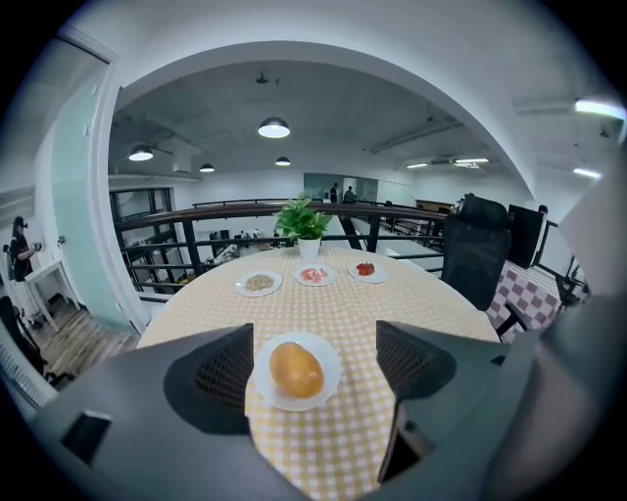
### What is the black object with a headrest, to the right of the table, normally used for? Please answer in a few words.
Sitting on

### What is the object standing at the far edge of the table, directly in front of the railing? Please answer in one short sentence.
It is a green leafy plant in a white pot.

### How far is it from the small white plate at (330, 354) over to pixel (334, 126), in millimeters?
5639 mm

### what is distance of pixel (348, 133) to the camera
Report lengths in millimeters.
4321 mm

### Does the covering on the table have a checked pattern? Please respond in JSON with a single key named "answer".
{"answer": "yes"}

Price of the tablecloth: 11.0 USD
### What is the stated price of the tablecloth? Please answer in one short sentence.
The stated price of the tablecloth is 11.0 USD.

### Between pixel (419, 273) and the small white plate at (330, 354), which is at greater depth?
pixel (419, 273)

